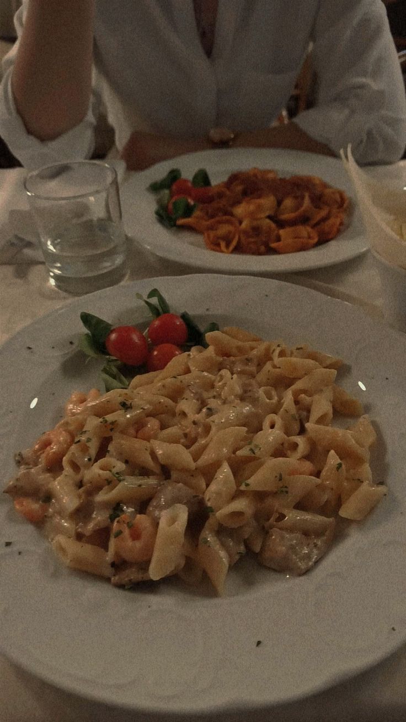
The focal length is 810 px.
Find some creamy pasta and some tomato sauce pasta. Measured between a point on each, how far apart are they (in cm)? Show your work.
Creamy pasta: at (202, 466), depth: about 58.6 cm
Tomato sauce pasta: at (268, 213), depth: about 82.3 cm
Offset across the image: about 23.5 cm
Depth offset = 82.3 - 58.6 = 23.7 cm
Straight-line distance = sqrt(offset across the image^2 + depth offset^2) = sqrt(23.5^2 + 23.7^2) = 33.4 cm
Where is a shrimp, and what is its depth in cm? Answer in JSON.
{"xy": [134, 538], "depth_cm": 54.4}
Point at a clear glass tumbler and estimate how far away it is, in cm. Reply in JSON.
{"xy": [79, 224], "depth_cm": 78.0}
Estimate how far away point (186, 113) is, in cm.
110.7
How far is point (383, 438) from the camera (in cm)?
60.1
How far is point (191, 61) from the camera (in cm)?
104.2
